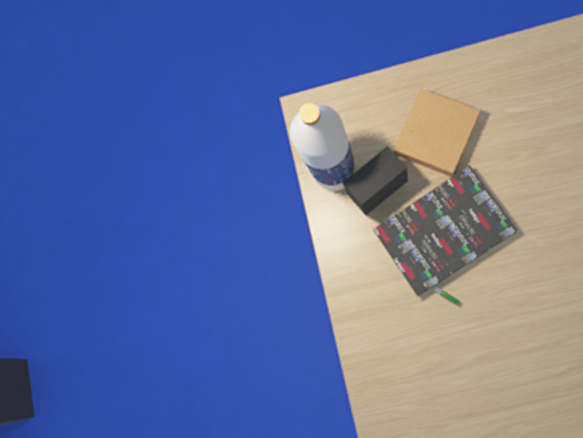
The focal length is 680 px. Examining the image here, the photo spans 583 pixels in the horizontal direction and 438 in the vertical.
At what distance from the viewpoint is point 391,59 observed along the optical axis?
2.145 metres

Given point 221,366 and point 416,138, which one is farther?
point 221,366

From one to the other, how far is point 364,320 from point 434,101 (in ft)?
1.423

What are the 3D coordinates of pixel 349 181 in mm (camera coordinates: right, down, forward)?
(105, -67, 1228)

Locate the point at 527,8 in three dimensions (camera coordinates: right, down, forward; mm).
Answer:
(730, -650, 2096)

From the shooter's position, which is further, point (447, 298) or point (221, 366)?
point (221, 366)

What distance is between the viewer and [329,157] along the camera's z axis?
3.693 feet

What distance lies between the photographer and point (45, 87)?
7.713ft

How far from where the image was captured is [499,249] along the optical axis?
1.248 m

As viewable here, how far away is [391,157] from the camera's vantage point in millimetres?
1223

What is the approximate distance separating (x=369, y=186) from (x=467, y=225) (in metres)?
0.199

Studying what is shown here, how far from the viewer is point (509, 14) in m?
2.103

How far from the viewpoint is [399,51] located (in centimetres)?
214.5

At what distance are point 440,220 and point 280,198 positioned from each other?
91.8 cm

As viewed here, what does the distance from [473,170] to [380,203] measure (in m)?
0.184

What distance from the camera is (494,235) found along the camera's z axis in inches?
48.58
